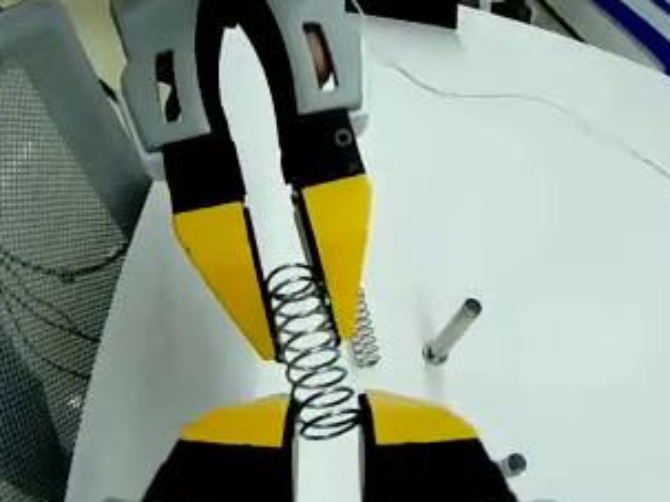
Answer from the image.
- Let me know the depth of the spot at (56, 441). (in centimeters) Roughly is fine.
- roughly 25 cm
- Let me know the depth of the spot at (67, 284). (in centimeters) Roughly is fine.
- roughly 29 cm
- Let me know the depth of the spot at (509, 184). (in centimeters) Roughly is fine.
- roughly 43 cm
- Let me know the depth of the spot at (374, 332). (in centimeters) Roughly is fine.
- roughly 30 cm
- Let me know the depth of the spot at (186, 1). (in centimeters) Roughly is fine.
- roughly 13 cm
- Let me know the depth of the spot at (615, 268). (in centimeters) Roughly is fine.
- roughly 38 cm
